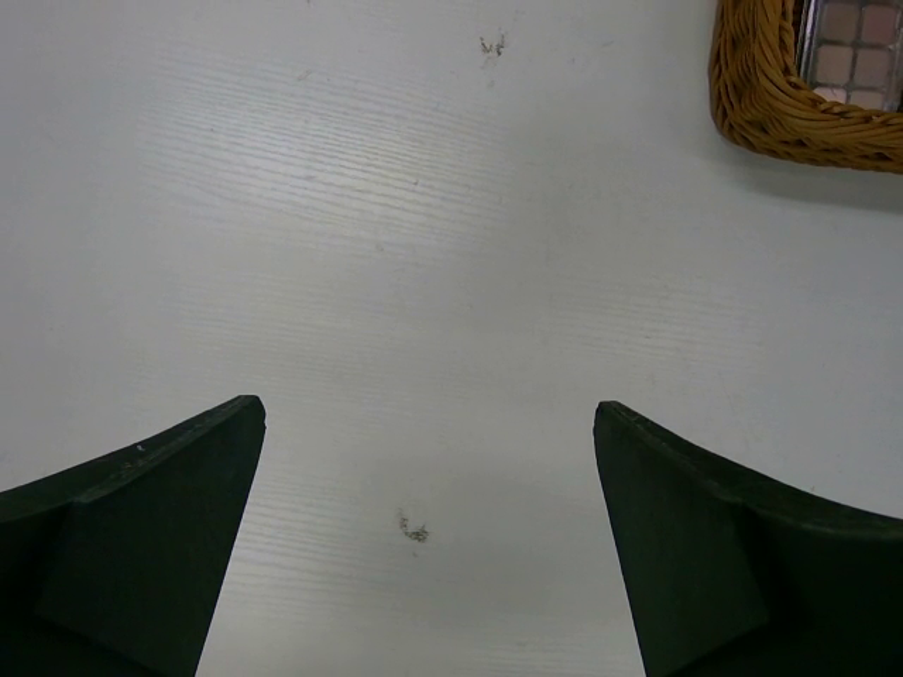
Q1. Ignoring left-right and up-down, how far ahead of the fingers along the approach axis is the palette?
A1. 21.6 cm

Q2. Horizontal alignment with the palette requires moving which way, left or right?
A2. right

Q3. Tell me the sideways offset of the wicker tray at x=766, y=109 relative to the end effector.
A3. right 16.5 cm

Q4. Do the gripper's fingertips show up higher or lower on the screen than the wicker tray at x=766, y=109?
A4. lower

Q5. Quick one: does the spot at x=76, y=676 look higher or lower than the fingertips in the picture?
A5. lower

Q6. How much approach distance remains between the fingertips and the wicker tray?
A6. 18.4 cm

